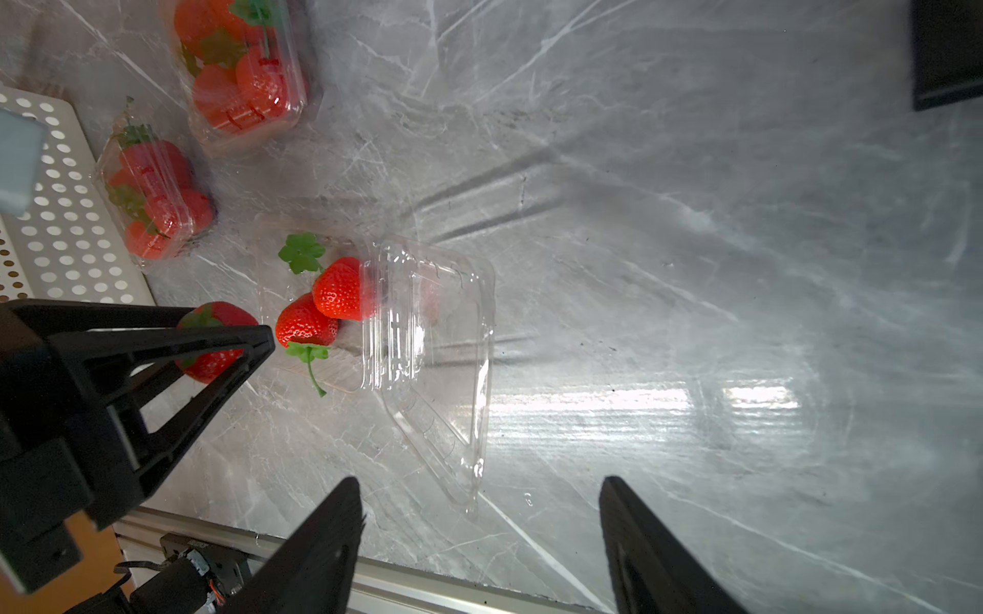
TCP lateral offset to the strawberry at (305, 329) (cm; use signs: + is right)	-12.1
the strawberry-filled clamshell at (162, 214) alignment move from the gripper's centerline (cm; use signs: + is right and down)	(-25.3, -2.3)
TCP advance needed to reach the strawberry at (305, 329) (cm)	13.7
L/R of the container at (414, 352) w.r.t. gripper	left
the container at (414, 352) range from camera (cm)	23.5
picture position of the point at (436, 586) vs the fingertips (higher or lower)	lower
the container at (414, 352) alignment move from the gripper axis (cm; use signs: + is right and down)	(-4.7, 4.7)
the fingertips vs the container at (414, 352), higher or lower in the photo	lower
